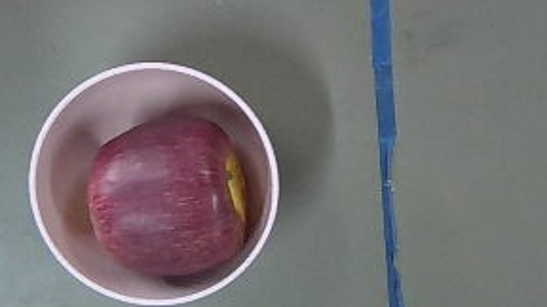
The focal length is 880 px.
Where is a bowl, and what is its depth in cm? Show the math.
Position in the image: (128, 97)
Edges: (29, 183), (278, 183)
Apparent size = 278 − 29 = 249 px
Actual size ≈ 11.9 cm
Distance = focal length × actual size / apparent size = 880 × 11.9 / 249 = 42.1 cm
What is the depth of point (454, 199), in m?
0.479
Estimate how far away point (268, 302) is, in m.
0.487
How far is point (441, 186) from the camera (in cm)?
47.7
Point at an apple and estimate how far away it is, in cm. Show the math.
Position in the image: (166, 182)
Edges: (148, 122), (186, 274)
Apparent size = √((186 − 148)² + (274 − 122)²) = 157 px
Actual size ≈ 7.5 cm
Distance = focal length × actual size / apparent size = 880 × 7.5 / 157 = 42.0 cm
